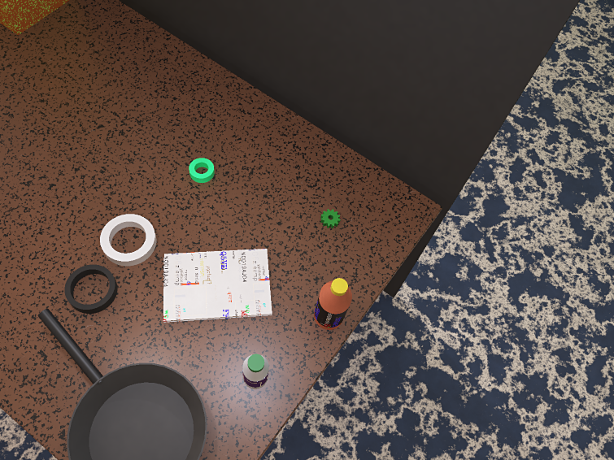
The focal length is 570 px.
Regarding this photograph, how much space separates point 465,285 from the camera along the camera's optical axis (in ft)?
6.649

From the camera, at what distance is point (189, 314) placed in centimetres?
113.0

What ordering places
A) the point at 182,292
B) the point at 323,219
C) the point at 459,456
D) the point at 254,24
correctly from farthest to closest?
the point at 459,456
the point at 254,24
the point at 323,219
the point at 182,292

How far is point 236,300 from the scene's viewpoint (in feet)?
3.783

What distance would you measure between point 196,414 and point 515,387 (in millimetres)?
1234

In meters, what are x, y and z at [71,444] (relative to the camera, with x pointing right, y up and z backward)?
(-0.407, -0.371, -0.972)

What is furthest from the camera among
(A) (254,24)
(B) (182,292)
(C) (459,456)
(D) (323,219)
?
(C) (459,456)

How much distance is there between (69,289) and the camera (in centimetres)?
111.7

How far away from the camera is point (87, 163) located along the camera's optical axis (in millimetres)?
1286

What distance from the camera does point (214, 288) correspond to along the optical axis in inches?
45.72

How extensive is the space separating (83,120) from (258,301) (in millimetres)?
620

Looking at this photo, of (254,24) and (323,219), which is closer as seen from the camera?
(323,219)

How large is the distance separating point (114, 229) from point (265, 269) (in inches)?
13.08

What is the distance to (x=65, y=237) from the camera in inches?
47.04

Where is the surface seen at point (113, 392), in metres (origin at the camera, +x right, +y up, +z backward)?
(-0.361, -0.303, -1.048)

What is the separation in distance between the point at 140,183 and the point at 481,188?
143.0cm

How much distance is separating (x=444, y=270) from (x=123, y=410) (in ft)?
4.347

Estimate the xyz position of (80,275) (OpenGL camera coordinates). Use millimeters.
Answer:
(-461, -94, -1146)

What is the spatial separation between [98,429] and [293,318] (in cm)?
41.7

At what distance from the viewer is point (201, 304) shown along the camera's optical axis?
1.142 m

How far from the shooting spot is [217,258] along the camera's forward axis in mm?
1194

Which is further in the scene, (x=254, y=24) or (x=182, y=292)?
(x=254, y=24)
